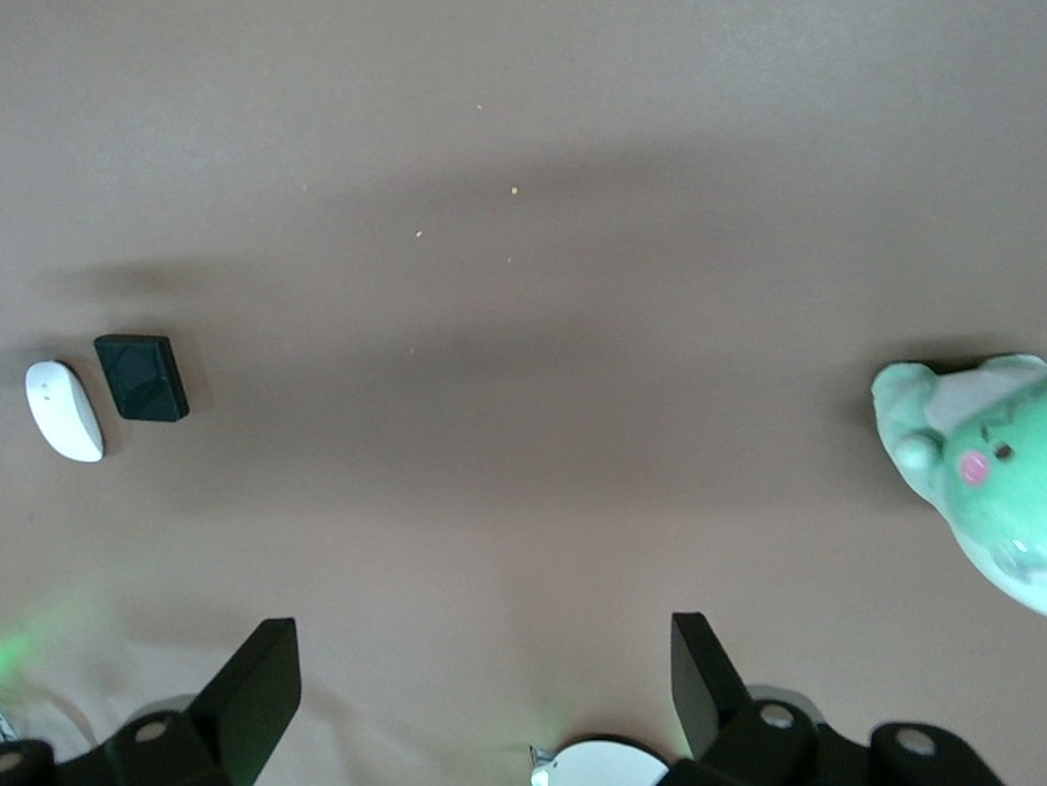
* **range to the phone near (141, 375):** 583 mm
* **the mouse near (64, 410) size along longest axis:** 113 mm
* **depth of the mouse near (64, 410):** 629 mm
